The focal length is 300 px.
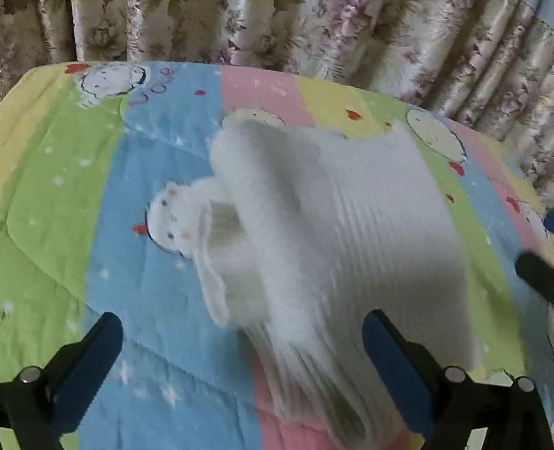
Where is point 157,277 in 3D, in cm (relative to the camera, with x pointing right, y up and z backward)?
(-8.4, -3.7, -19.6)

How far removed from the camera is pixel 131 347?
6.39 inches

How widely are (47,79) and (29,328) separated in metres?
0.36

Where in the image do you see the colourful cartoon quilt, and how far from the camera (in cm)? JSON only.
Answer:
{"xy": [47, 208], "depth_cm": 19.6}

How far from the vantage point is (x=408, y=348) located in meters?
0.08

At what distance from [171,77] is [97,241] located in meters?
0.27

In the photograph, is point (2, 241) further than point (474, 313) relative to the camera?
No

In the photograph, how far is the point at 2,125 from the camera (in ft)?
0.74

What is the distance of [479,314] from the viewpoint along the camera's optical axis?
25.7 cm

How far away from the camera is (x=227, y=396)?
6.40 inches

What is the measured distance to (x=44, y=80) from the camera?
0.29 meters

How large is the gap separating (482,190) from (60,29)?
0.88 meters

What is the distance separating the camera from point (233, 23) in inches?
20.22

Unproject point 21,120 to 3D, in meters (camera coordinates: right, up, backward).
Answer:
(-0.299, 0.128, -0.239)

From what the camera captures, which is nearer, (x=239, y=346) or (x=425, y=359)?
(x=425, y=359)

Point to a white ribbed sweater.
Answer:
[341, 242]

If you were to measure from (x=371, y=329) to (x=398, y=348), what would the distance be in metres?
0.02

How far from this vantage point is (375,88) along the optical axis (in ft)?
2.32

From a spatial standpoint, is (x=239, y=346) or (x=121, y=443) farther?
(x=239, y=346)
